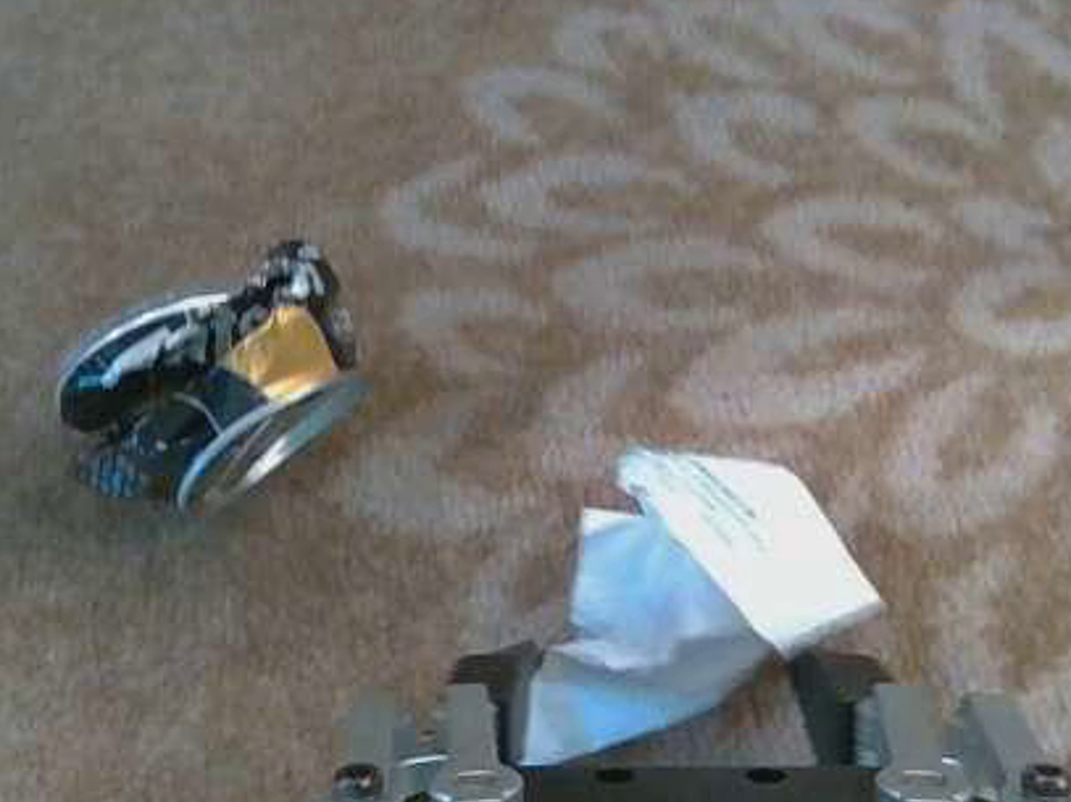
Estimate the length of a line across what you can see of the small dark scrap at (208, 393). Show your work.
Actual size: about 6.8 cm
Edge pixels: (80, 454), (352, 326)
Size in the image = sqrt((352 - 80)^2 + (454 - 326)^2) = 301 px
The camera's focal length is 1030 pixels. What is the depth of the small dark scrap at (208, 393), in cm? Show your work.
Depth = focal length * actual size / size in the image = 1030 * 6.8 / 301 = 23.3 cm
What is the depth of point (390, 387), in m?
0.282
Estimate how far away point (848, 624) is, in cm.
21.3
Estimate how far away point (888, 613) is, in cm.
23.5
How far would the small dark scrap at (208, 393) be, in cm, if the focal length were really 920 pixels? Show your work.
Depth = focal length * actual size / size in the image = 920 * 6.8 / 301 = 20.8 cm
